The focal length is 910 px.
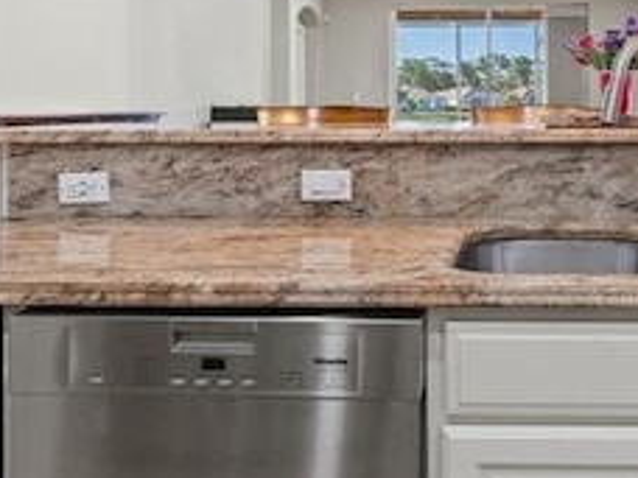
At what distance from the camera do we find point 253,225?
2.04 meters

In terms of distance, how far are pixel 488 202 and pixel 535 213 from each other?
0.36ft

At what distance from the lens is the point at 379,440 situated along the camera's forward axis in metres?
1.41

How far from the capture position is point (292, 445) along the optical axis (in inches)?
56.6

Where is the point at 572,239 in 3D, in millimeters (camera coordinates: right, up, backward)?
(530, -3, -1864)

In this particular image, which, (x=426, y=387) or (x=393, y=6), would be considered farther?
(x=393, y=6)

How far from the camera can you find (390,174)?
2.04m

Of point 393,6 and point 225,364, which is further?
point 393,6

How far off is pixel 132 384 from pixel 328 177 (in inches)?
29.2

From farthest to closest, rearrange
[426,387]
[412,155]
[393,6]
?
1. [393,6]
2. [412,155]
3. [426,387]

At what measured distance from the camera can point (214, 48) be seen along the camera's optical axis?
295 inches

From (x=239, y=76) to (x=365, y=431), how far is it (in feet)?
22.7

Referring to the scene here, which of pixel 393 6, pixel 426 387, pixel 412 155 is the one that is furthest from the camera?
pixel 393 6

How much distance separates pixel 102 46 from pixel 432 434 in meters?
4.55

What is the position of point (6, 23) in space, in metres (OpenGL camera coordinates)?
(-1.44, 1.04, -4.58)

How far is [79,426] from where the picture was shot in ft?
4.94

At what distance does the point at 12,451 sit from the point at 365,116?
1.80 m

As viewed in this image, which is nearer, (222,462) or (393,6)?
(222,462)

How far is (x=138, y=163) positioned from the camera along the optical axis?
216cm

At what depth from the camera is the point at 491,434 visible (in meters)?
1.37

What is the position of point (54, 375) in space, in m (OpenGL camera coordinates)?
(-0.38, -0.19, -1.50)

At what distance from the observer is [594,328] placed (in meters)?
1.32

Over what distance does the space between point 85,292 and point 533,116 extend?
219 cm
